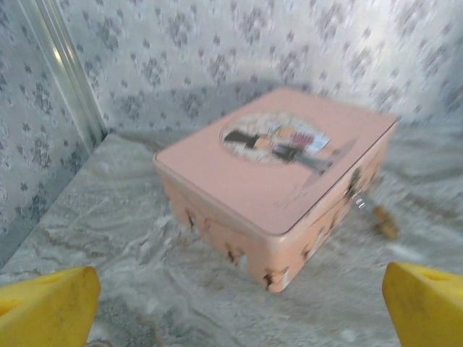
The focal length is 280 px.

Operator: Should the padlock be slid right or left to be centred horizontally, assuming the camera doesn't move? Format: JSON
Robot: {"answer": "left"}
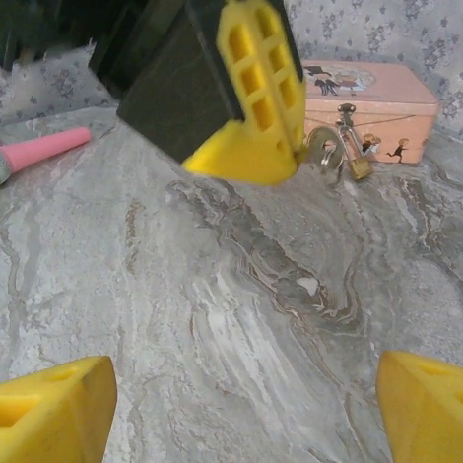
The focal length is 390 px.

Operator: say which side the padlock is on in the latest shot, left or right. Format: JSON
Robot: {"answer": "right"}
